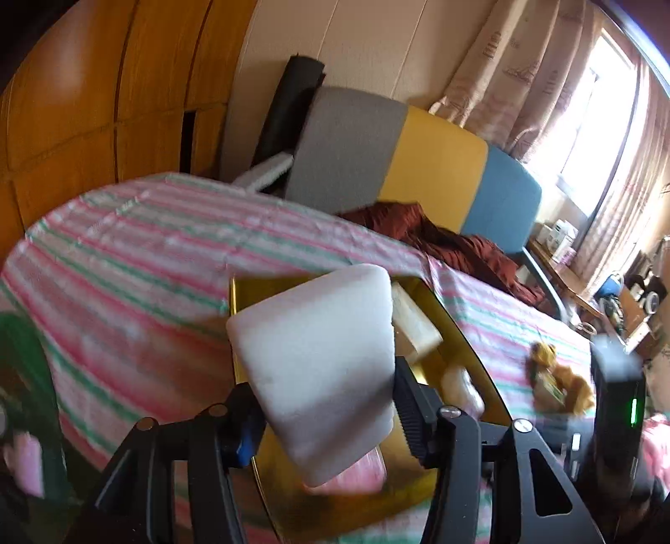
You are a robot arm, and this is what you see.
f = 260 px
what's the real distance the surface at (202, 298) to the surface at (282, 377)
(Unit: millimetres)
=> roughly 279 mm
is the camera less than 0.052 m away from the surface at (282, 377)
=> no
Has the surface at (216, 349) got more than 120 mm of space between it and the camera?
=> yes
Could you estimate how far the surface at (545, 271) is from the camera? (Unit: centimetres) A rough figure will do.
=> roughly 100 cm
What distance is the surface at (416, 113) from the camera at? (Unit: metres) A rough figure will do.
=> roughly 0.81 m
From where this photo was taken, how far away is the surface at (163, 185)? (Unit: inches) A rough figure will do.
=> roughly 20 in
